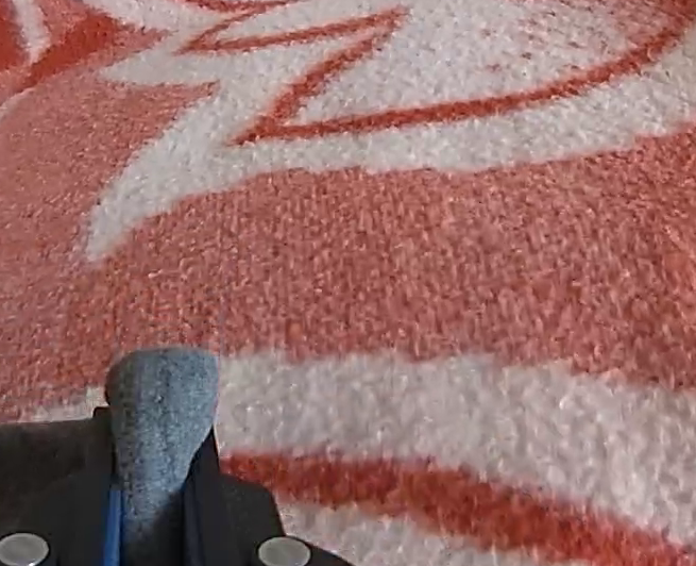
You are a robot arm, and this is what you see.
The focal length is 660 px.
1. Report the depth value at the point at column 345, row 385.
201 mm
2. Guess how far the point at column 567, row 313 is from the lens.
202 mm
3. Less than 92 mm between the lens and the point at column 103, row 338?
no
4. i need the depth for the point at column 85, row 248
260 mm
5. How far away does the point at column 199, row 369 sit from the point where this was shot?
111 mm
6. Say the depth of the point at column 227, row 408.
203 mm
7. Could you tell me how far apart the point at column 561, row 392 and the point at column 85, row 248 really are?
196 mm
